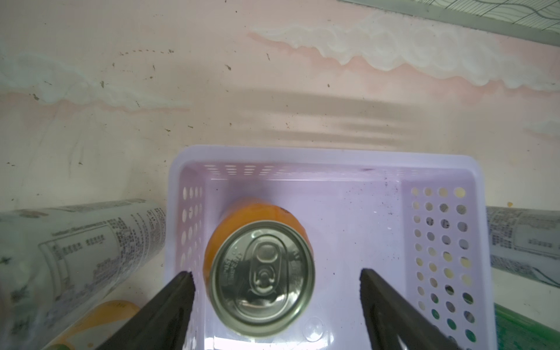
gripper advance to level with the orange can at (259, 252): 11 millimeters
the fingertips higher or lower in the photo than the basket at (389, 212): lower
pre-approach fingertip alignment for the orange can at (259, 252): left 9 millimeters, then up 7 millimeters
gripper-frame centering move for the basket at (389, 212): right 140 millimeters, then down 65 millimeters
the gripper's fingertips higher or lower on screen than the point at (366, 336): higher
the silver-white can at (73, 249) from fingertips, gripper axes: left 88 millimeters, then up 21 millimeters, then back 1 millimeter
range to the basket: 243 millimeters
